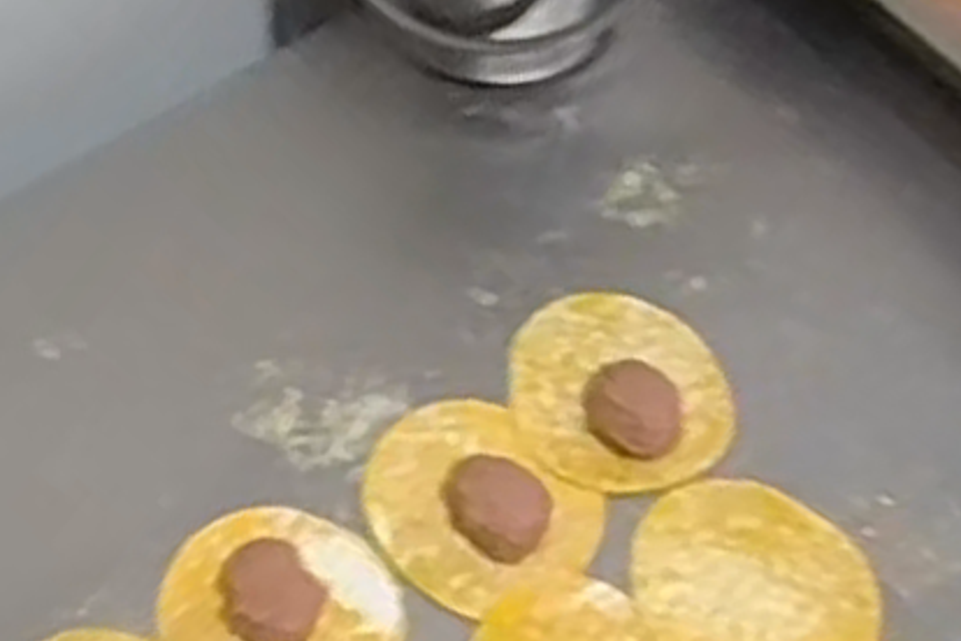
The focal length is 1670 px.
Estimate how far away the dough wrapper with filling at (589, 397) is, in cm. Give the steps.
Endpoints: (506, 393), (732, 394)
True span ≈ 8.4 cm
Apparent span = √((732 − 506)² + (394 − 393)²) = 226 px
Depth = focal length × true span ÷ apparent span = 1670 × 8.4 ÷ 226 = 62.1 cm
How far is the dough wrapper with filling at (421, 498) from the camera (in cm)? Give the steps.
Endpoints: (406, 412), (585, 573)
True span ≈ 8.6 cm
Apparent span = √((585 − 406)² + (573 − 412)²) = 241 px
Depth = focal length × true span ÷ apparent span = 1670 × 8.6 ÷ 241 = 59.6 cm
